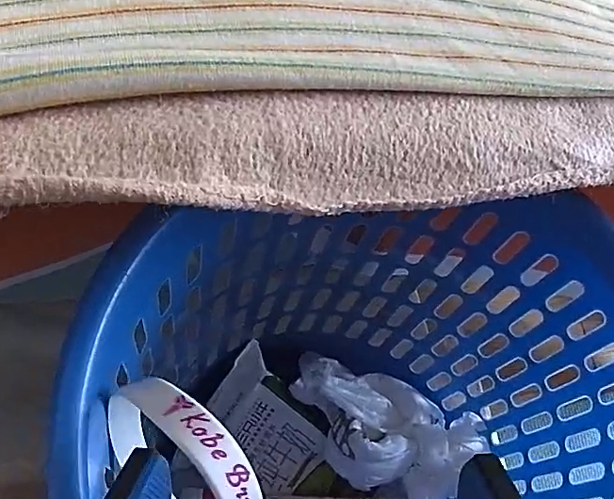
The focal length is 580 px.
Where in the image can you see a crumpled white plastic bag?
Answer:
x=384, y=437
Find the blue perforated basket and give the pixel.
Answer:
x=591, y=399
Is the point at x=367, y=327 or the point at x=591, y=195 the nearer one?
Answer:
The point at x=591, y=195.
